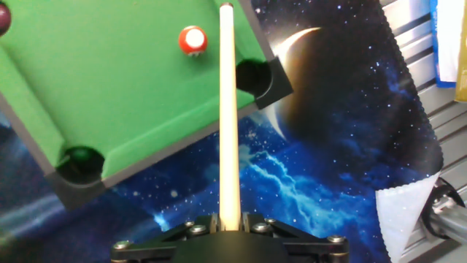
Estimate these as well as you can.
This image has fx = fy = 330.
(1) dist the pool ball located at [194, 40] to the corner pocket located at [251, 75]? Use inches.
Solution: 3.0 in.
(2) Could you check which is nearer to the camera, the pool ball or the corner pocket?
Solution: The pool ball.
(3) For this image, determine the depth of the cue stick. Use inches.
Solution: 7.4 in.
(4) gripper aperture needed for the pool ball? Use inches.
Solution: 1.0 in.
